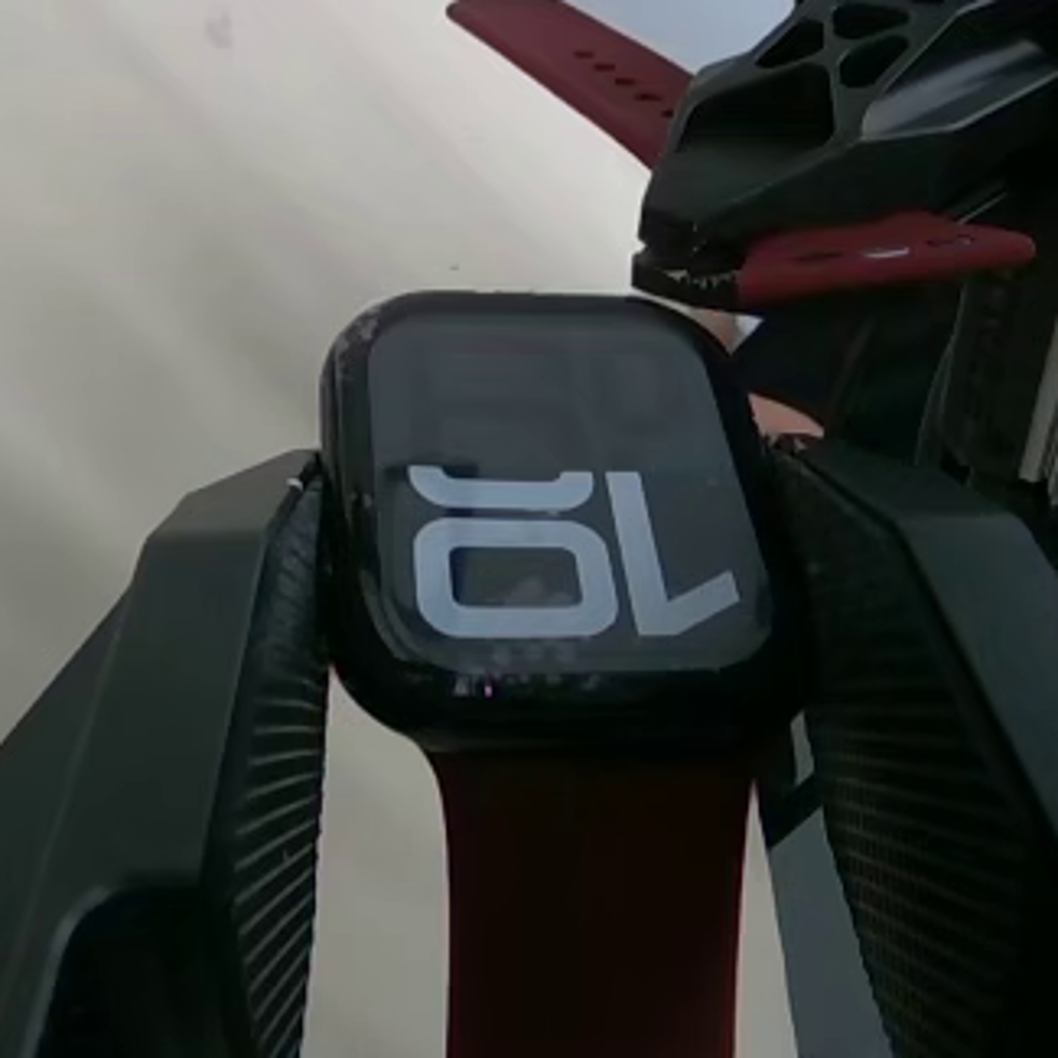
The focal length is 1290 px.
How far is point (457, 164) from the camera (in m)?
0.39
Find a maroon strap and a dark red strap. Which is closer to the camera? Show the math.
Maroon strap: pixel (594, 867), depth ≈ 8.5 cm
Dark red strap: pixel (600, 69), depth ≈ 14.3 cm
Depths: 8.5 < 14.3
Closer: maroon strap
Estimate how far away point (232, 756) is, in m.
0.06
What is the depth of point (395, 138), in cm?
35.6
